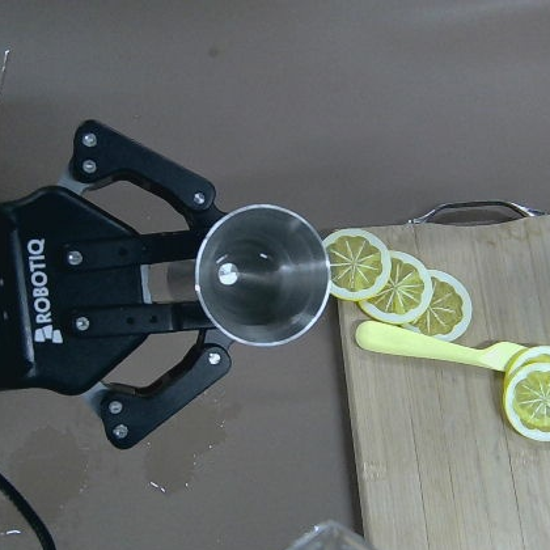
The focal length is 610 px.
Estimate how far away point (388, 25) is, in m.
0.540
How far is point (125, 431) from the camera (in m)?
0.244
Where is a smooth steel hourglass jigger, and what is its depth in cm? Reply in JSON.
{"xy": [265, 275], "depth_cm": 24.9}
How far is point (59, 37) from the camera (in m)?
0.525
